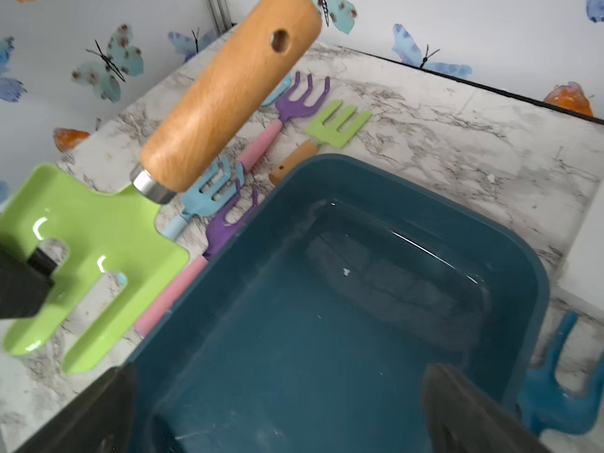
**Relative to the gripper's current aim, how far over and up or down is the teal fork? (in millimeters)**
right by 235 and down by 152

**How far should the end effector advance along its axis to be level with the dark teal box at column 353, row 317? (in millimeters)**
177

**please estimate depth for the teal fork
(in millimeters)**
253

**how far is the dark teal box off the gripper centerline, left or right? (in millimeters)**
right by 82

